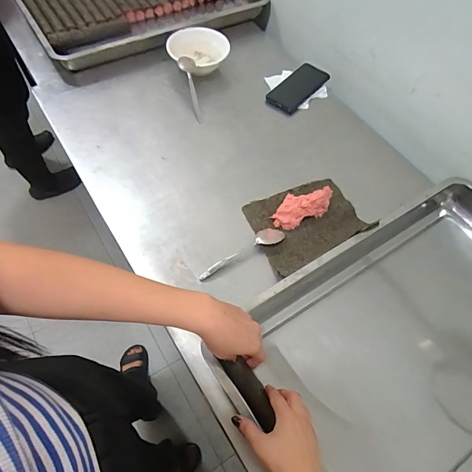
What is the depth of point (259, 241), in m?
0.571
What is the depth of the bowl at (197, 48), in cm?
78.9
